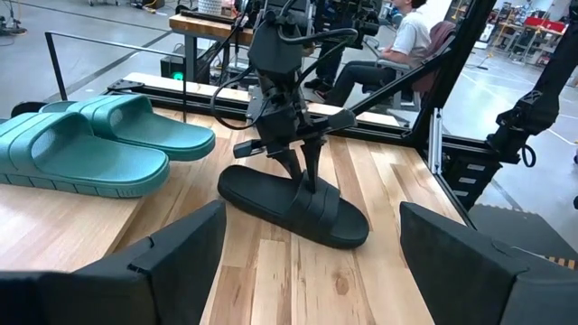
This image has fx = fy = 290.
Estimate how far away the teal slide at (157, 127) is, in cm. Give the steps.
True size ≈ 20.7 cm
Endpoints: (78, 102), (213, 146)
Size in pixels = sqrt((213 - 78)^2 + (146 - 102)^2) = 142 px
Distance = focal length * true size / size in pixels = 290 * 20.7 / 142 = 42.3 cm
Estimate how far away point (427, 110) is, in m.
0.68
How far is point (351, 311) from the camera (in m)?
0.34
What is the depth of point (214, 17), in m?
1.66
